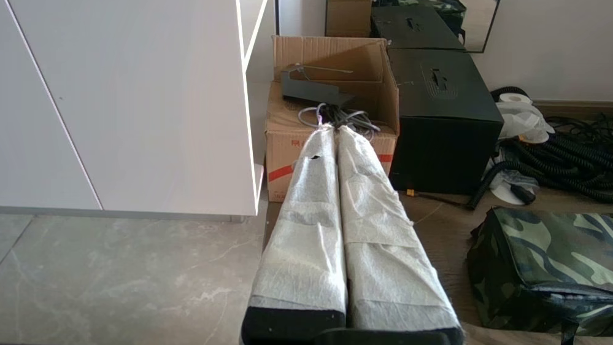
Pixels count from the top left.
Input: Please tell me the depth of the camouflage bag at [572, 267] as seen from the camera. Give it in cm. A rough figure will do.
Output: 73 cm
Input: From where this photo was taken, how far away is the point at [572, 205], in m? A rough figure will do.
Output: 1.09 m
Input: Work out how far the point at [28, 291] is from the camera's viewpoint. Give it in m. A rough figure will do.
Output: 0.87 m
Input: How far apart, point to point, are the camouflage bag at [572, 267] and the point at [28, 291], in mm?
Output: 1121 mm
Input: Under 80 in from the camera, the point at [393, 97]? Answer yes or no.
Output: Yes
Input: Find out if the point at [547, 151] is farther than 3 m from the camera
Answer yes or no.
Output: No
